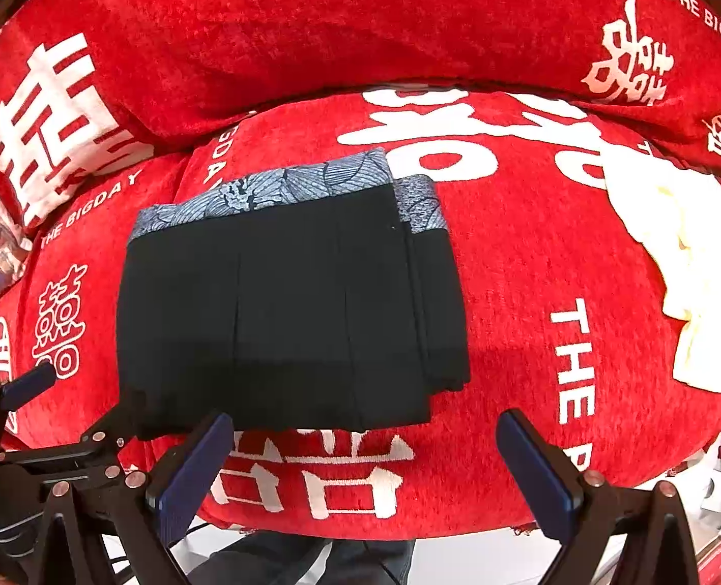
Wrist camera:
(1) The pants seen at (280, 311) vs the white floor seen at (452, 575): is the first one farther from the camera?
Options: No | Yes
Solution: No
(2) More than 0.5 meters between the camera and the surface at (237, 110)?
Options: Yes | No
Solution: No
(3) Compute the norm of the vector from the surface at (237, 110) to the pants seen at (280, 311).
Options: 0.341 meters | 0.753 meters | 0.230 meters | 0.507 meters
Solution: 0.341 meters
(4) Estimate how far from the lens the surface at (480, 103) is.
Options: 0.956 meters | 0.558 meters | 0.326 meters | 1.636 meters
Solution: 0.326 meters
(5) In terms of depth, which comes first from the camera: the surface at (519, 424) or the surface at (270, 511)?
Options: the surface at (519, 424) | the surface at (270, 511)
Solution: the surface at (519, 424)
